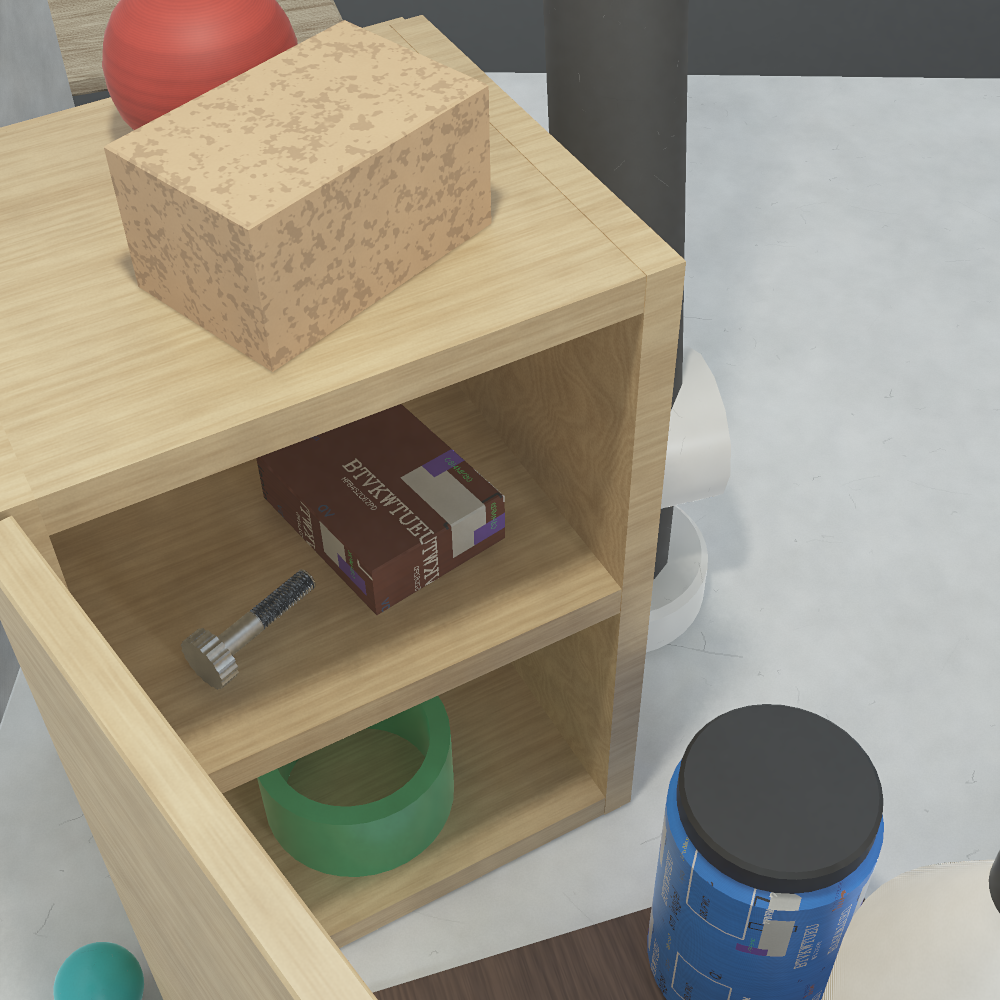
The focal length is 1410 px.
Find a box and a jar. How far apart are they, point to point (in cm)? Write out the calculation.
Box: at (384, 504), depth ≈ 58.8 cm
Jar: at (762, 856), depth ≈ 53.8 cm
Difference across the image ≈ 20.0 cm
Depth difference = 58.8 - 53.8 = 5.0 cm
Straight-line distance = √(difference across the image² + depth difference²) = √(20.0² + 5.0²) = 20.6 cm
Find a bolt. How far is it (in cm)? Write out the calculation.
Location: (222, 649)
Edges: (195, 670), (311, 577)
Apparent span = √((311 - 195)² + (670 - 577)²) = 149 px
True span ≈ 6.0 cm
Depth = focal length · true span / apparent span = 1410 · 6.0 / 149 = 56.8 cm
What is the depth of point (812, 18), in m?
2.837
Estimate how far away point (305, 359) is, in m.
0.446
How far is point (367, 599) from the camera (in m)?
0.582
